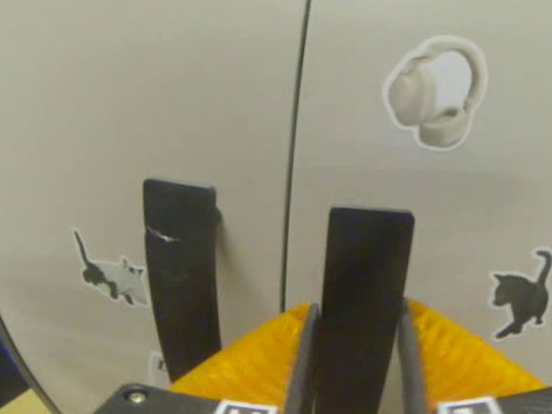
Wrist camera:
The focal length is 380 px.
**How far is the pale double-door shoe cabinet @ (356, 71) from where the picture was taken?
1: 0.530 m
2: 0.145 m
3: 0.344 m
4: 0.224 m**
2: 0.145 m

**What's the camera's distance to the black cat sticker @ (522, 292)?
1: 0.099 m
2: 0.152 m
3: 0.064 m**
2: 0.152 m

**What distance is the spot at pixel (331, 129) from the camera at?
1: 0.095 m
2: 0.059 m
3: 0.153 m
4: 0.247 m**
3: 0.153 m

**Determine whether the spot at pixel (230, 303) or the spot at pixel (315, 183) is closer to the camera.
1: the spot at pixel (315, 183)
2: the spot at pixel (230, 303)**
1: the spot at pixel (315, 183)

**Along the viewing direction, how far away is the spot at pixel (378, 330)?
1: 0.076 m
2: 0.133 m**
2: 0.133 m

